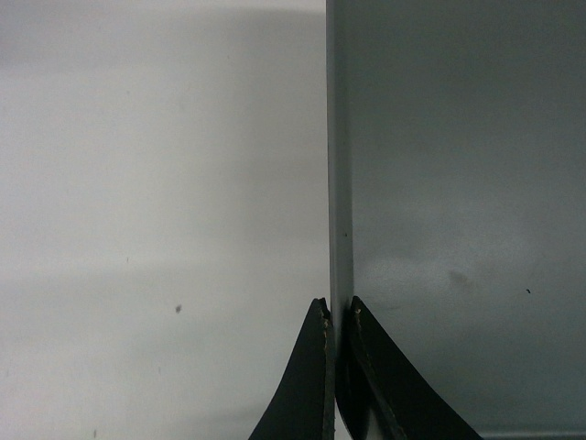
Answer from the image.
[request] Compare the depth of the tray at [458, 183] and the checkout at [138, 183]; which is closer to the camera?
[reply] The tray.
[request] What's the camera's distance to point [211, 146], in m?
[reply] 0.223 meters.
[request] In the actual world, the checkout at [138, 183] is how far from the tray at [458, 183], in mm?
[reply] Best guess: 175 millimeters.
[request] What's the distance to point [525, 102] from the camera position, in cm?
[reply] Close to 12.1 centimeters.
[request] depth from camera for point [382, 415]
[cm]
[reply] Estimated at 6.9 centimeters.
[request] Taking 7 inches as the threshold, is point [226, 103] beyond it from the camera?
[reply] Yes
